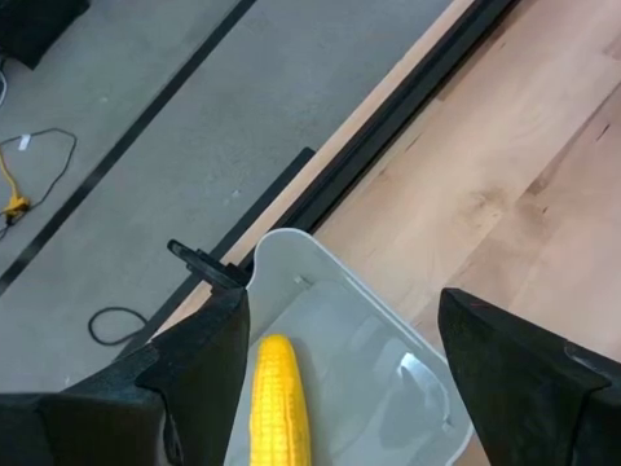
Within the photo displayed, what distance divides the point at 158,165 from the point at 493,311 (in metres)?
1.63

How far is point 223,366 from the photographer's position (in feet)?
0.27

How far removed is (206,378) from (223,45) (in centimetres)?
182.5

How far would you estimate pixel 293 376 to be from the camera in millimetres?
257

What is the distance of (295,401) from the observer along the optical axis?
0.25m

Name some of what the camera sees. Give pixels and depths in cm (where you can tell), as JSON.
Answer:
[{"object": "grey basket", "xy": [405, 338]}, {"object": "yellow corn cob", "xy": [277, 414], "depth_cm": 24.4}]

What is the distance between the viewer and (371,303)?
0.24 metres

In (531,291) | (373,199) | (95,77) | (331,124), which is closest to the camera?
(531,291)

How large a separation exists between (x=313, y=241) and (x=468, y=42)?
21.3 cm

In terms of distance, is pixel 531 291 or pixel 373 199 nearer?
pixel 531 291

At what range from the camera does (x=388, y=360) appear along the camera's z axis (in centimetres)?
26.6

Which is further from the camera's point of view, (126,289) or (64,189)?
(64,189)

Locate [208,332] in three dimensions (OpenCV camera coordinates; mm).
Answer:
(-19, 19, 80)

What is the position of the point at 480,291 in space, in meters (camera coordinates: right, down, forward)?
(0.107, 0.037, 0.265)

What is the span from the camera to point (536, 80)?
301 mm

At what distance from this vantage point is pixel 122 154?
1.66 meters

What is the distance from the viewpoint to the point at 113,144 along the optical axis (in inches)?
67.06

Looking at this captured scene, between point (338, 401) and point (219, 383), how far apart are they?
0.678 feet
